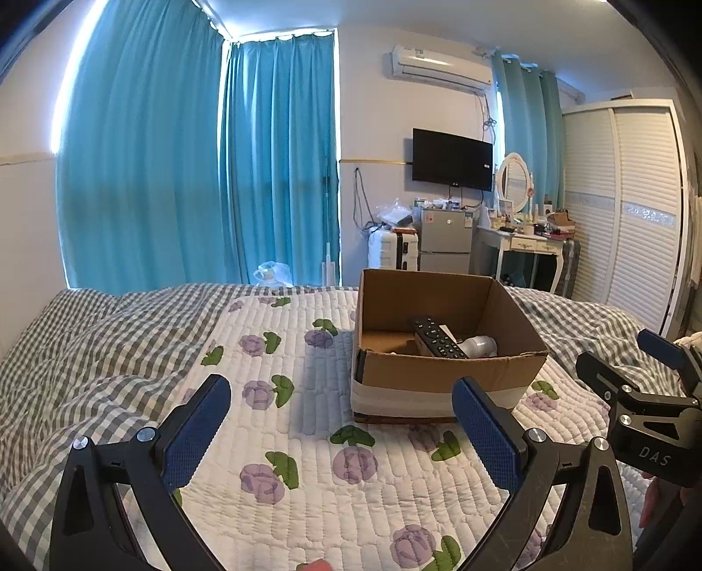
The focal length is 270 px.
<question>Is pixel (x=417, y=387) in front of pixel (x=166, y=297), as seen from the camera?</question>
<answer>Yes</answer>
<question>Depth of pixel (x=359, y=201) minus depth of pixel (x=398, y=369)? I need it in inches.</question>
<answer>Approximately 70.3 inches</answer>
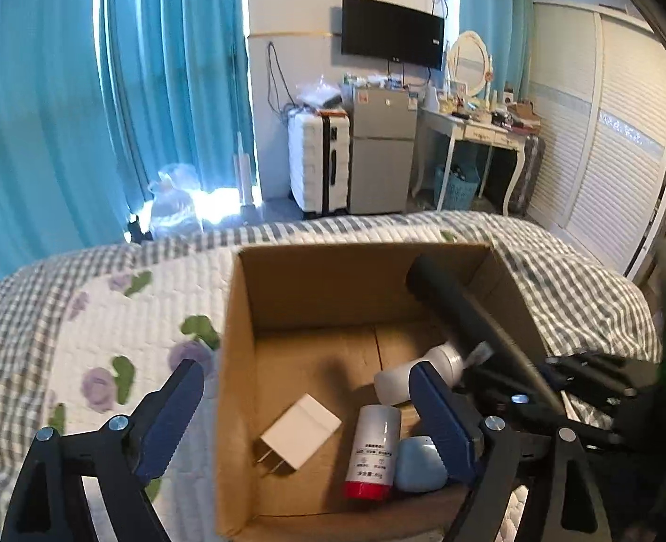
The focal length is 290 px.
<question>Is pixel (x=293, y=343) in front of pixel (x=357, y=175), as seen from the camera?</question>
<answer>Yes</answer>
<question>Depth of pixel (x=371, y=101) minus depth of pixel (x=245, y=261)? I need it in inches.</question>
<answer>Approximately 46.8 inches</answer>
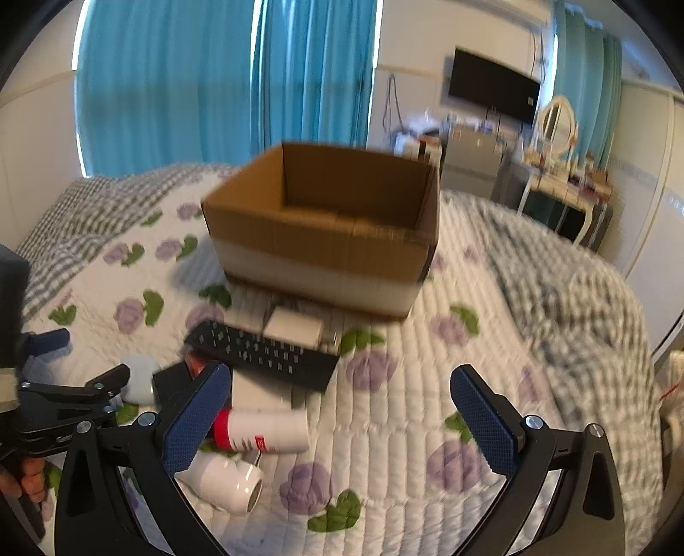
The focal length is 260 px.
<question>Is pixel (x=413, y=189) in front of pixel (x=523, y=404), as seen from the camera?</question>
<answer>No</answer>
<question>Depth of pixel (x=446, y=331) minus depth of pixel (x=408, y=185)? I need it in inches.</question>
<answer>Approximately -3.0 inches</answer>
